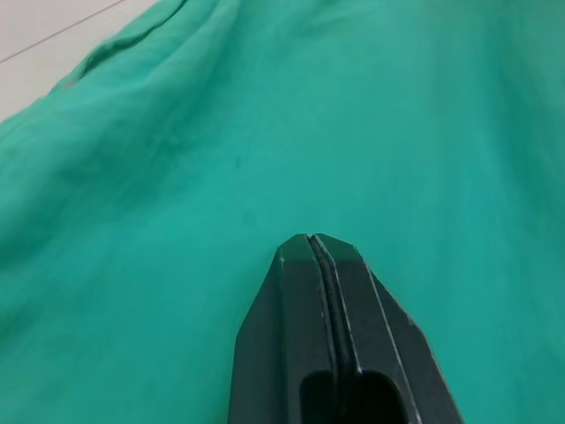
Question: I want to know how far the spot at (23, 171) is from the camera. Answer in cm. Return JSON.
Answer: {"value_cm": 8.3}

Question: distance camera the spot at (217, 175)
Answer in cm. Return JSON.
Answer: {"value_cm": 10.9}

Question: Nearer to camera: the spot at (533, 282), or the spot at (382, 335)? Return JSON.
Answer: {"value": "spot at (382, 335)"}

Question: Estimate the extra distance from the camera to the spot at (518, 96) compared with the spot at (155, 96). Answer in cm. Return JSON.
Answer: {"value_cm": 3.8}

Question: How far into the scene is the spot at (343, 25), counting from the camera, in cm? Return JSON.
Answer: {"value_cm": 15.2}

